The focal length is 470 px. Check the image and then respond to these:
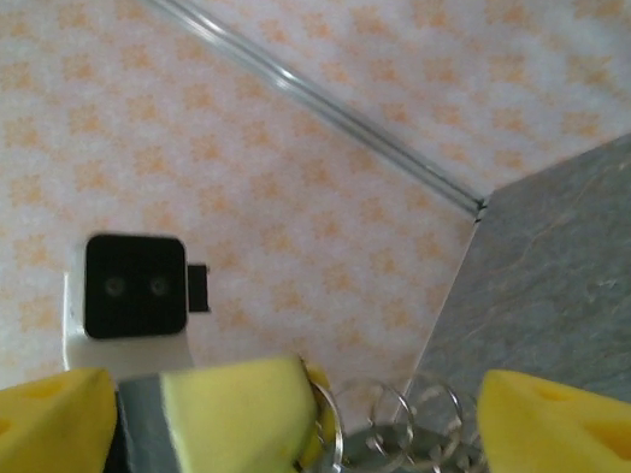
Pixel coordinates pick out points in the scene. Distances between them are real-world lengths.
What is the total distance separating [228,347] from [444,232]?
44.3cm

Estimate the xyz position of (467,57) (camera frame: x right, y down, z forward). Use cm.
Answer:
(20.1, -23.8, 61.8)

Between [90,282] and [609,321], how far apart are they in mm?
467

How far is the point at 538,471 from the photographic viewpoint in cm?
7.0

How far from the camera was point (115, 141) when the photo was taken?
2.440ft

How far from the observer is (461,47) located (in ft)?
1.995

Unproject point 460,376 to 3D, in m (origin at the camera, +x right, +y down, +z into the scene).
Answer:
(0.188, 0.181, 0.627)

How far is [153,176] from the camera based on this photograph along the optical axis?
0.753 metres

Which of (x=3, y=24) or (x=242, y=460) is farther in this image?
(x=3, y=24)

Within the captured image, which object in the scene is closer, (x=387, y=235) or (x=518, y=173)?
(x=518, y=173)

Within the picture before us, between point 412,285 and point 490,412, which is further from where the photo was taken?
point 412,285

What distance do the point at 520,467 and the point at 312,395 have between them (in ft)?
0.172

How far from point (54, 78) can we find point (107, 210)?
236 mm

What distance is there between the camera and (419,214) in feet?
2.883

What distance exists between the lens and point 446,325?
2.376ft

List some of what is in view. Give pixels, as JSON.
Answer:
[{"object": "keyring", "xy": [388, 459]}]

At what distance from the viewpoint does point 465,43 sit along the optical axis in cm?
60.2

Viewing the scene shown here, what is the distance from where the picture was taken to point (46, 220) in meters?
0.696
